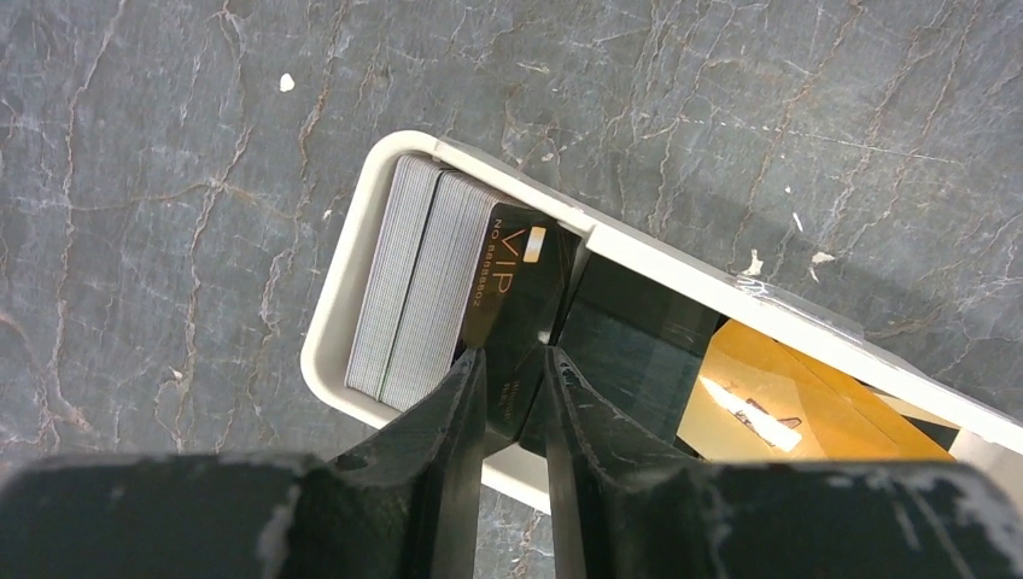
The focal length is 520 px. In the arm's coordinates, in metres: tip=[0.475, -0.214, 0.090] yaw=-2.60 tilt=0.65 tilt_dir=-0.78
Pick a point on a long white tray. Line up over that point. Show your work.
Long white tray: at (992, 433)
Going straight down, the gripper lands at: (524, 335)
Offset right in the picture ≈ 0.136 m
Offset up in the picture ≈ -0.022 m
Picture right, in the arm's axes = (cos(yaw), sin(yaw)) = (cos(-2.60), sin(-2.60)) = (-0.857, -0.516)
Picture up, in the arm's axes = (-sin(yaw), cos(yaw)) = (0.516, -0.857)
Move = offset right * picture right + offset up * picture up = 0.136 * (-0.857, -0.516) + (-0.022) * (0.516, -0.857) = (-0.128, -0.051) m
Goal = tip + move = (0.475, -0.214) + (-0.128, -0.051) = (0.347, -0.265) m
Distance to move = sqrt((-0.128)^2 + (-0.051)^2) = 0.138 m
Lined up before moving (within 0.02 m)? 0.138 >= 0.02, so no
